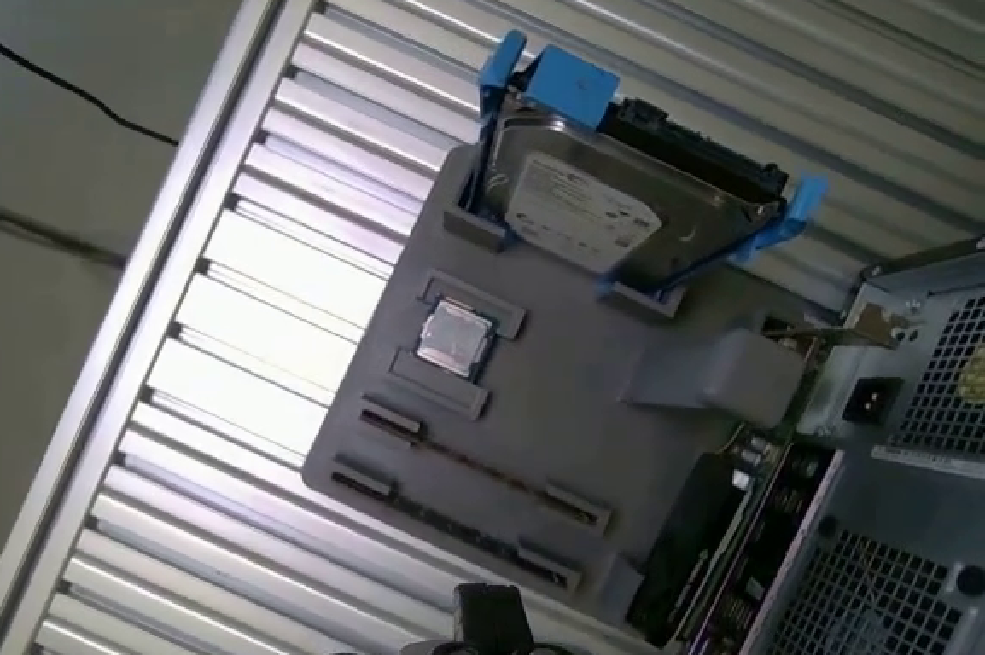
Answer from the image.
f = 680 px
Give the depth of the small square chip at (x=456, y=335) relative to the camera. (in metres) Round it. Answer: It's about 0.36 metres away.
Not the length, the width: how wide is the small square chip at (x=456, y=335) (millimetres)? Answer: About 35 millimetres across.
